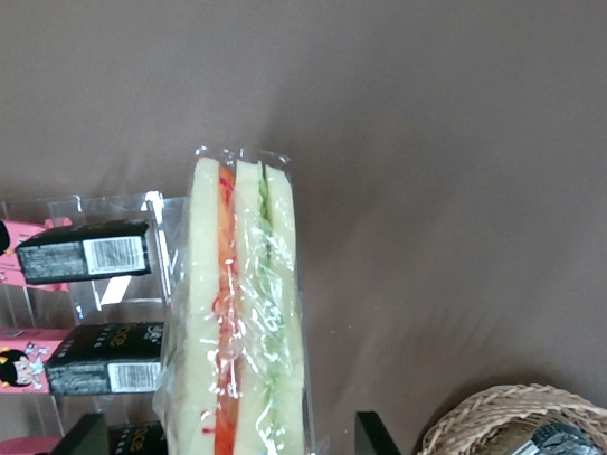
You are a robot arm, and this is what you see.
Question: How far forward until the jaws are level with the sandwich located at x=236, y=358? [centimetres] Roughly is fine.
Answer: 1 centimetre.

Question: What's the vertical misalignment between the gripper heading and the sandwich located at x=236, y=358, seen in the wrist cam? [centimetres] Roughly is fine.
Answer: Up: 2 centimetres.

